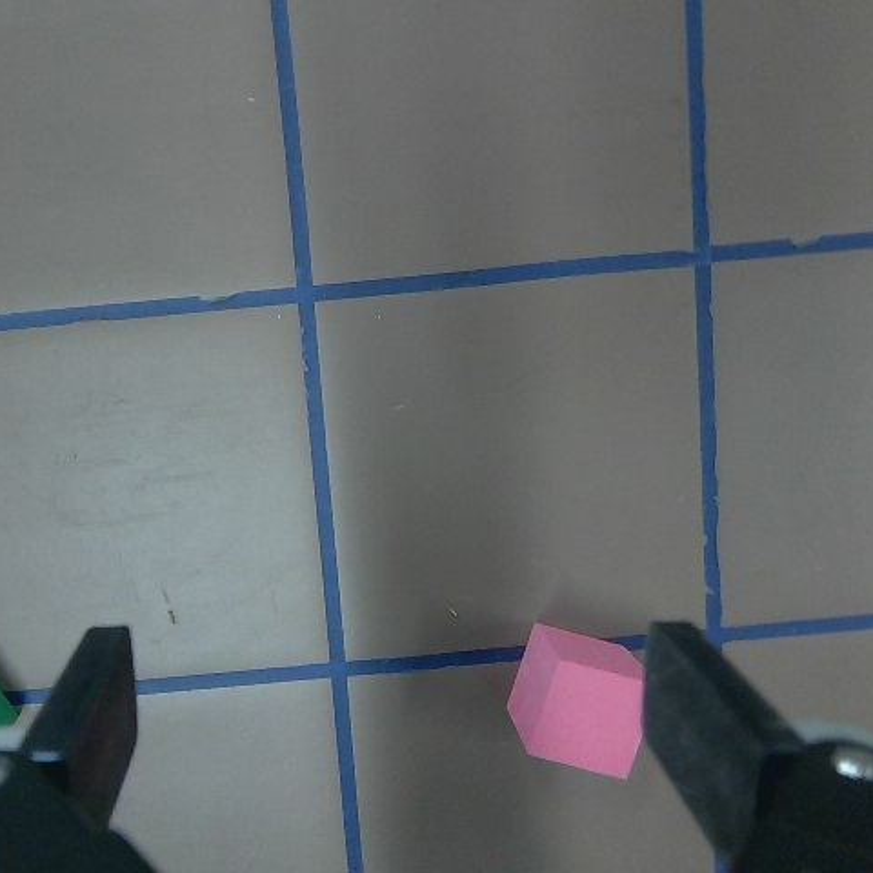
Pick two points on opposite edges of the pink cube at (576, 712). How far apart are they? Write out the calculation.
Actual size ≈ 7.5 cm
Edge pixels: (563, 762), (596, 639)
Size in the image = √((596 - 563)² + (762 - 639)²) = 127 px
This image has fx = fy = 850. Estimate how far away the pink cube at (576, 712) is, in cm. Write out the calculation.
Distance from the camera = focal length × actual size / size in the image = 850 × 7.5 / 127 = 50.2 cm
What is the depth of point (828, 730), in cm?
52.0
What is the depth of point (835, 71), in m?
0.49
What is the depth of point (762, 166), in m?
0.50
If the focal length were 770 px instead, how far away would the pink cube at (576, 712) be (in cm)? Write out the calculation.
Distance from the camera = focal length × actual size / size in the image = 770 × 7.5 / 127 = 45.5 cm
